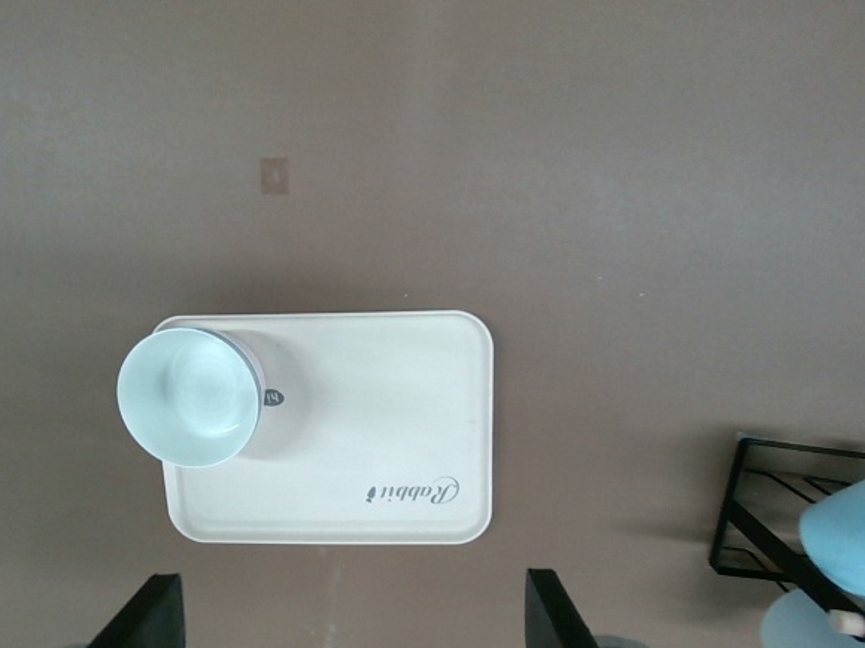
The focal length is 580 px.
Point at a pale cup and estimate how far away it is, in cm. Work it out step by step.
Position in the image: (193, 394)
Opposite edges: (189, 328), (189, 467)
Size in the image = 467 − 328 = 139 px
True size ≈ 11.8 cm
Distance = focal length × true size ÷ size in the image = 580 × 11.8 ÷ 139 = 49.2 cm
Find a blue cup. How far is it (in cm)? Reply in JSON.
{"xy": [829, 572], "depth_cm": 39.9}
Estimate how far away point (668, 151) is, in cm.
46.3
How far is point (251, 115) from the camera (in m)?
0.48
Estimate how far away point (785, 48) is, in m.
0.44
